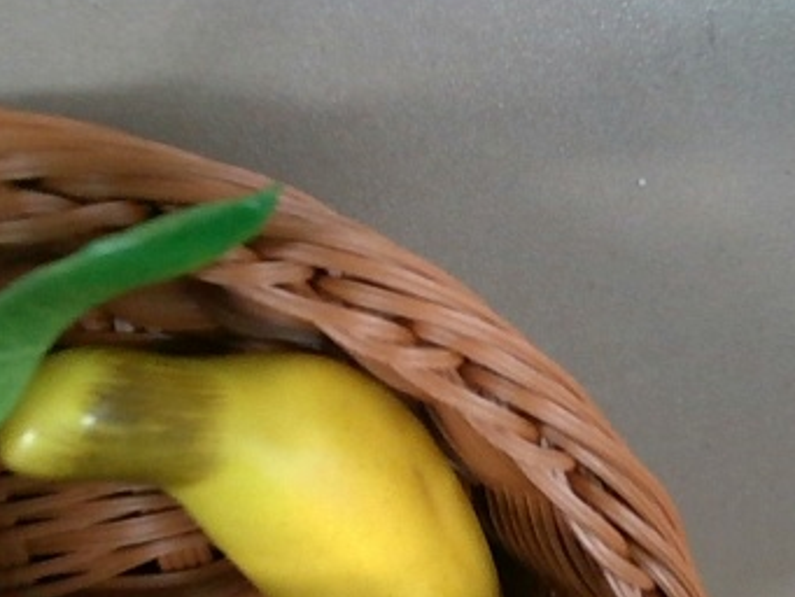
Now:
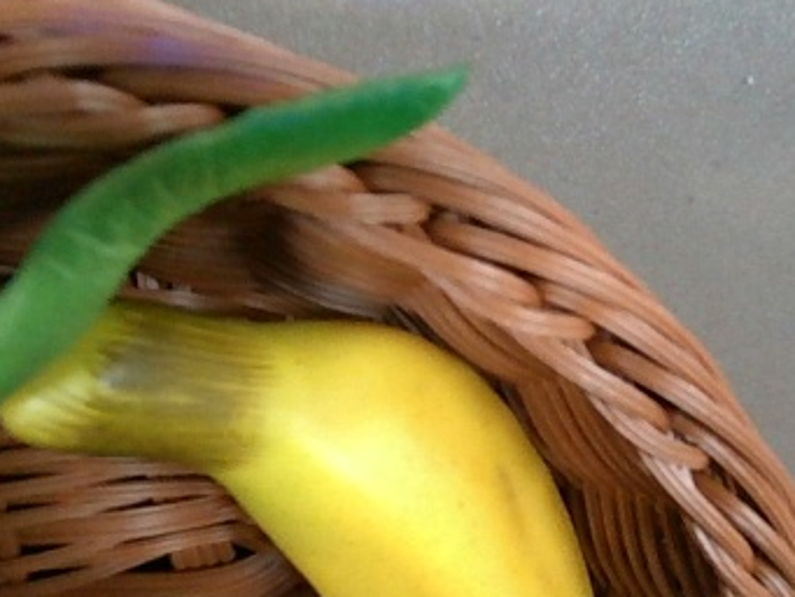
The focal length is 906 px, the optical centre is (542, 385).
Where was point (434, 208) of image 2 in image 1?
[318, 272]
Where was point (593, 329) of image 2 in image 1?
[461, 367]
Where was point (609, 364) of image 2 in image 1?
[483, 389]
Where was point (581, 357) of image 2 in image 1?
[455, 385]
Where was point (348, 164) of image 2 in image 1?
[246, 241]
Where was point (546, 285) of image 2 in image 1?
[419, 332]
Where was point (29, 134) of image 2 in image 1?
out of view
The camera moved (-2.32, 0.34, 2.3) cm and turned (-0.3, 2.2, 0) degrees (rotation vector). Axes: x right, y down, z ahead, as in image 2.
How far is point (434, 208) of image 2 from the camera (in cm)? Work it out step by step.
Match in image 1: (318, 272)
Lens distortion: small
With the camera's turn undone = (318, 272) rotated by (0.3, -2.2, 0) degrees = (281, 266)
Shift in x = 281 - 434 = -153 px
Pixels from centre = 281 - 542 = -261 px
Depth = (focal length * move right - pixels from centre * move ahead) / shift = (906 * (-2.32) - (-261) * 2.3) / (-153) = (-2101.92 - (-600.3)) / (-153) = -1501.62 / (-153) = 9.8 cm
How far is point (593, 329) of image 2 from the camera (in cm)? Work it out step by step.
Match in image 1: (461, 367)
Lens distortion: small
With the camera's turn undone = (461, 367) rotated by (0.3, -2.2, 0) degrees = (426, 362)
Shift in x = 426 - 593 = -167 px
Pixels from centre = 426 - 542 = -116 px
Depth = (focal length * move right - pixels from centre * move ahead) / shift = (906 * (-2.32) - (-116) * 2.3) / (-167) = (-2101.92 - (-266.8)) / (-167) = -1835.12 / (-167) = 11.0 cm
